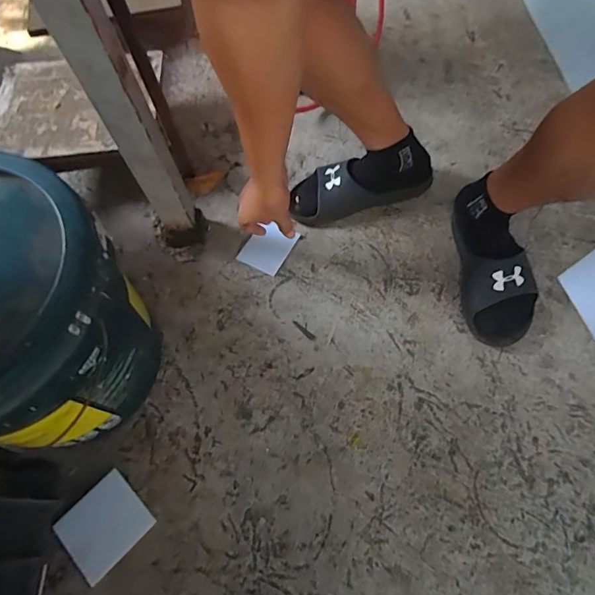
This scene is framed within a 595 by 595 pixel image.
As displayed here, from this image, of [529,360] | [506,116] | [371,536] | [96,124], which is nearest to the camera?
[371,536]

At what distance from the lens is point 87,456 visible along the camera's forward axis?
26.60 inches

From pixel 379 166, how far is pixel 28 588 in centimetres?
81.9

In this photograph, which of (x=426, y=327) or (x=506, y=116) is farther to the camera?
(x=506, y=116)

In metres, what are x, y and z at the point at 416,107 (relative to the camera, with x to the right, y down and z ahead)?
(0.268, -0.426, 0.946)

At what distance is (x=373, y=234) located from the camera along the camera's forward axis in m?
0.810

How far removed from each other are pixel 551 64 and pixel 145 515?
1.191 meters

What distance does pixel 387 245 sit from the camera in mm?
794

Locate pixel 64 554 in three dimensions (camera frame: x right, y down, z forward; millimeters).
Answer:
(-316, 349, 615)

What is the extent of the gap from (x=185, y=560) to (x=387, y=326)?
448mm

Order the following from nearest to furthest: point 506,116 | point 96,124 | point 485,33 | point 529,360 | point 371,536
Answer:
point 371,536 → point 529,360 → point 96,124 → point 506,116 → point 485,33

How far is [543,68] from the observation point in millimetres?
947

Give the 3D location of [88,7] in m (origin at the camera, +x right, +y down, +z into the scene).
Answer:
(-0.219, -0.305, 0.450)

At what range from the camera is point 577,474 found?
604 millimetres

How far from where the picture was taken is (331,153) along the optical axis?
35.70 inches

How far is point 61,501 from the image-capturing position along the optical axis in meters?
0.637

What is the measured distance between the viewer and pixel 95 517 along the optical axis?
63.3cm

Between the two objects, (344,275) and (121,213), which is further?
(121,213)

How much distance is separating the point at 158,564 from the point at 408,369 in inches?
17.60

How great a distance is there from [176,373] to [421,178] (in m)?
0.566

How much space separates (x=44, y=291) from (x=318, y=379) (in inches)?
16.33

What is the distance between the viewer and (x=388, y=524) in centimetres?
60.2

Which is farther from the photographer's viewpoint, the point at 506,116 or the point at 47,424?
the point at 506,116
